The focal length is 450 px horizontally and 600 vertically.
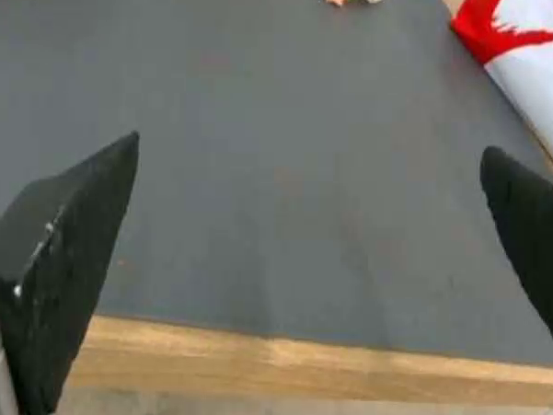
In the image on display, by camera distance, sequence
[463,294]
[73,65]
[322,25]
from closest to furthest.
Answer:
[73,65] → [463,294] → [322,25]

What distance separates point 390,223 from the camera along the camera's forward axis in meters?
0.260

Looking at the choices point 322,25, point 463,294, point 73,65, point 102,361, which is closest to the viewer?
point 102,361

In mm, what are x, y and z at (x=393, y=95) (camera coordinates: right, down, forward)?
(92, -66, 349)

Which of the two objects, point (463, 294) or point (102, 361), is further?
point (463, 294)

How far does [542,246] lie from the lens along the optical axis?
10.7cm

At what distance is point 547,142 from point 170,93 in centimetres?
37.5

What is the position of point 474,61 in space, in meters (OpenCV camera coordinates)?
(0.217, -0.121, 0.485)

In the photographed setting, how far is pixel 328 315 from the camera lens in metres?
0.201

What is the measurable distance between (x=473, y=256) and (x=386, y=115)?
0.314ft

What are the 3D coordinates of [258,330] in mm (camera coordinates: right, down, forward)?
(-7, 36, 177)

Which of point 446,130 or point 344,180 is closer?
point 344,180

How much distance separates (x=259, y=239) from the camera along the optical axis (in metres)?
0.205

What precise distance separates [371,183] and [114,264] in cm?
16.1

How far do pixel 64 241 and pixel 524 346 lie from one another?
0.833 feet

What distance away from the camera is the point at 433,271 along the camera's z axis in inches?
10.04

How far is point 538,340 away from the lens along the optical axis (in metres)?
0.267

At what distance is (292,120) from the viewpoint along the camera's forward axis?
26.3cm

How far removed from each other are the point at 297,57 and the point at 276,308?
16.0 cm

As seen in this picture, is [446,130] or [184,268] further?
[446,130]

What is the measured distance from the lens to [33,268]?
0.259 ft

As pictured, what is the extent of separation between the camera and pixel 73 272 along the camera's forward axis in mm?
93

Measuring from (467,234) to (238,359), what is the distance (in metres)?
0.189
